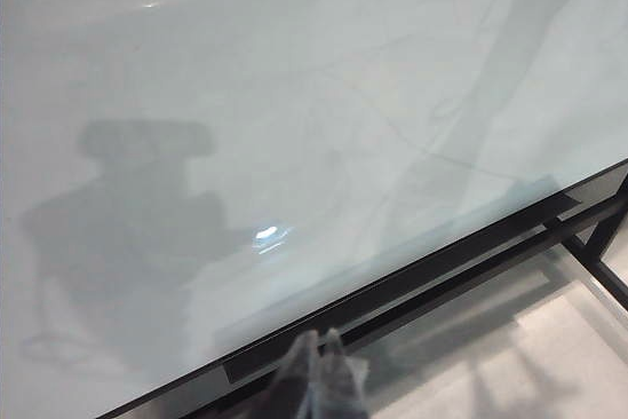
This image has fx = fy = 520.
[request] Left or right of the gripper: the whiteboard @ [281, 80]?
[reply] Hmm, left.
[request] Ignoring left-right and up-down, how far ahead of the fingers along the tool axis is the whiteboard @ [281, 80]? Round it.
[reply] Looks like 31 centimetres.
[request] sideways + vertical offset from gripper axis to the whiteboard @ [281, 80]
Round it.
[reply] Move 6 centimetres left and 7 centimetres down.
